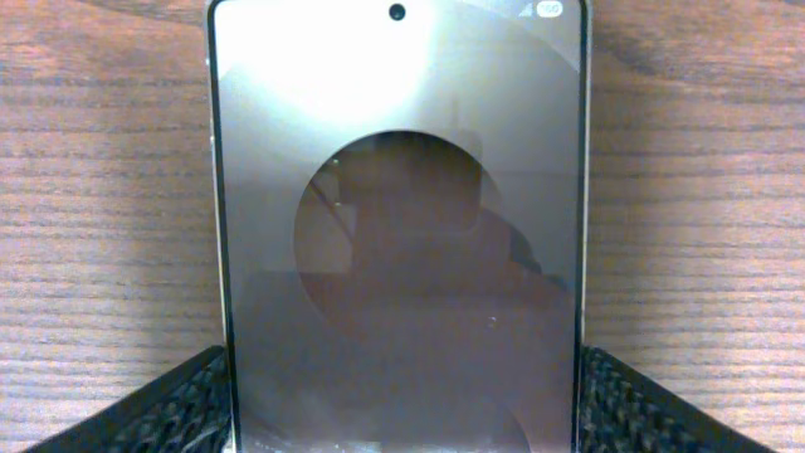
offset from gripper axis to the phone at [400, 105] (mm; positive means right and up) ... 0, 58
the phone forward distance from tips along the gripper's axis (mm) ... 13
